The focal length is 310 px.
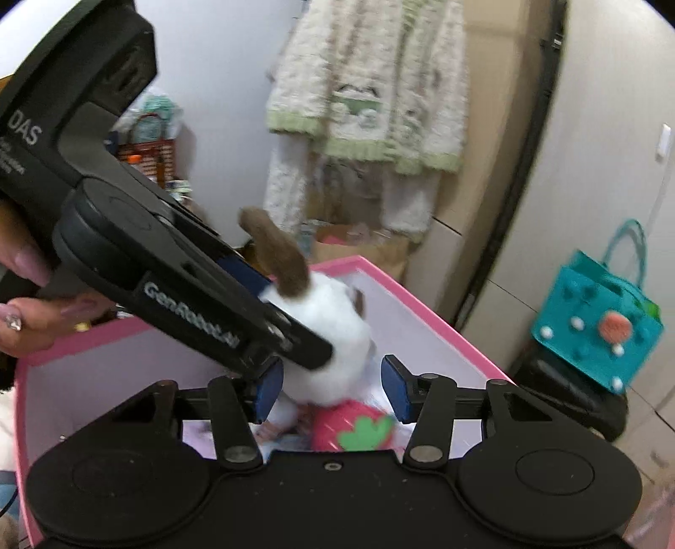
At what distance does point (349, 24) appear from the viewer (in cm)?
52.3

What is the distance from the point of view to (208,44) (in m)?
0.842

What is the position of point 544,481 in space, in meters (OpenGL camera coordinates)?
(0.038, -0.034, -0.039)

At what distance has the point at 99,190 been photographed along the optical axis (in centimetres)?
7.7

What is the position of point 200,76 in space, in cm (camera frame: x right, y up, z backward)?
(-50.6, 83.3, -91.5)

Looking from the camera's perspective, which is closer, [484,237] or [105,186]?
[105,186]

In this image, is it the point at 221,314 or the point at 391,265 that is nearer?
the point at 221,314

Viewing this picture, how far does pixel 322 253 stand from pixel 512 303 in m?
0.598

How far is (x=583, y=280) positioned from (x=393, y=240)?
63.3cm

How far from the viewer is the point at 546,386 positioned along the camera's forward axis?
56.3 cm

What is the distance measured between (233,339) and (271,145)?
1.357 m

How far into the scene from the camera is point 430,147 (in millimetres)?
800

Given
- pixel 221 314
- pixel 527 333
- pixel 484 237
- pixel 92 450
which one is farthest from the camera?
pixel 484 237

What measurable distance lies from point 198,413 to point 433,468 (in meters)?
0.074

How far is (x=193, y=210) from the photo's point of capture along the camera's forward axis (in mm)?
920

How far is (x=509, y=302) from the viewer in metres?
0.814

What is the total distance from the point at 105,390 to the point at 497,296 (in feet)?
3.058

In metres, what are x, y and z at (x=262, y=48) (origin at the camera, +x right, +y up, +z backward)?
(-0.279, 0.985, -0.957)

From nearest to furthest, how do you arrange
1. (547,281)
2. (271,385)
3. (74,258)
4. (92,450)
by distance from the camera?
(92,450)
(74,258)
(271,385)
(547,281)

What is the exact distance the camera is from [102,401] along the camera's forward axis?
0.611 feet

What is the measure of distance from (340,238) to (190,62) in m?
0.910

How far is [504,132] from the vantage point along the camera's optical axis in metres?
0.768

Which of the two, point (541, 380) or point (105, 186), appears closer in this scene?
point (105, 186)
